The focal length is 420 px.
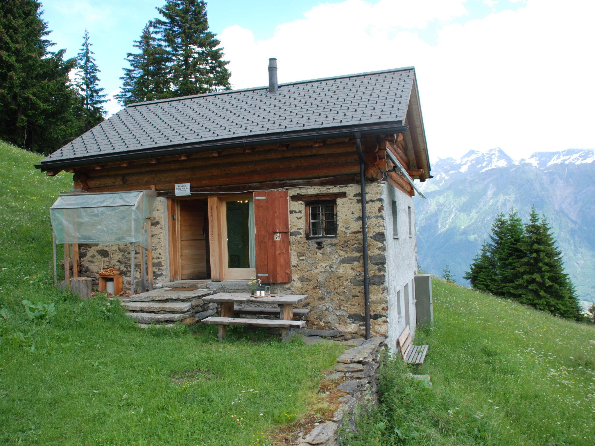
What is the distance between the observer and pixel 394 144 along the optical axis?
8539 mm

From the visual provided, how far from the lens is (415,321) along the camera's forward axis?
35.1 ft

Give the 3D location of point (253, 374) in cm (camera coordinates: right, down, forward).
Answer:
(-53, 183, 502)

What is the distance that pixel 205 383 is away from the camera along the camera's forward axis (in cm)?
473

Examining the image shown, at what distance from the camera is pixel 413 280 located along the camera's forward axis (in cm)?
1114

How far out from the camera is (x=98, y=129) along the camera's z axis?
10.1 metres

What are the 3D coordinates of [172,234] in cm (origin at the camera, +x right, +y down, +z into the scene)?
(-265, 24, 881)

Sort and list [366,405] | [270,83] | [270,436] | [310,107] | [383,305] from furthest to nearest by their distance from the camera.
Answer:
[270,83] → [310,107] → [383,305] → [366,405] → [270,436]

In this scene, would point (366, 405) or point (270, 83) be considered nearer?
point (366, 405)

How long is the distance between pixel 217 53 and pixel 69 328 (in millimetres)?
23374

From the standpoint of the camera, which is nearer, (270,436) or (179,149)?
(270,436)

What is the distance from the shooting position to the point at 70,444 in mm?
3510

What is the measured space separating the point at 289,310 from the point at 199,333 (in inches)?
62.8

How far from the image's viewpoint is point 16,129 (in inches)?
926

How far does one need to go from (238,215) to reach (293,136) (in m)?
2.23

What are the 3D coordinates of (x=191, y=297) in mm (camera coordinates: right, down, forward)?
(-1952, 1379, 7680)

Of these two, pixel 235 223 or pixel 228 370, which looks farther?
pixel 235 223

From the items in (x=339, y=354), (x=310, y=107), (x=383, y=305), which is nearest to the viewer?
(x=339, y=354)

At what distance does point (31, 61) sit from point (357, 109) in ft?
73.0

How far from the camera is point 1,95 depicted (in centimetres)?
2092

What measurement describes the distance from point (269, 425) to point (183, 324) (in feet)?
12.2

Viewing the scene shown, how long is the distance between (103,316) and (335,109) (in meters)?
5.66

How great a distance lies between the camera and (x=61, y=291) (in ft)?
27.1
